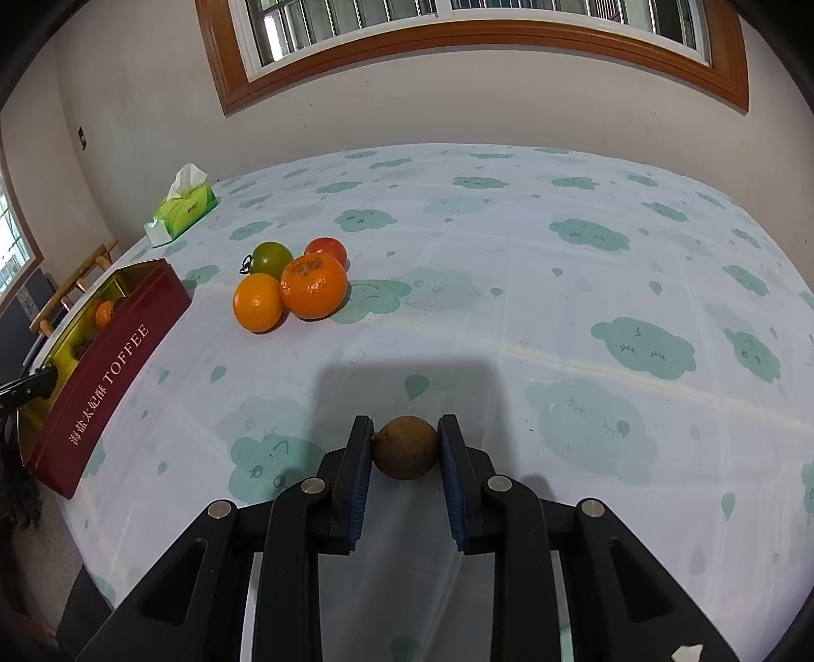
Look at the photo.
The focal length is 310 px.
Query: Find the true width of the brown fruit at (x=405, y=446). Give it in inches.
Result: roughly 1.0 inches
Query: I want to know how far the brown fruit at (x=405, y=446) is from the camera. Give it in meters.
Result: The brown fruit at (x=405, y=446) sits about 0.106 meters away.
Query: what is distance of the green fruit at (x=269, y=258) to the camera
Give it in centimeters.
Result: About 21.1 centimeters from the camera.
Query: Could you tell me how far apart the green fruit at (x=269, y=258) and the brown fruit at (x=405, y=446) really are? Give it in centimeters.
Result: They're about 17.7 centimeters apart.
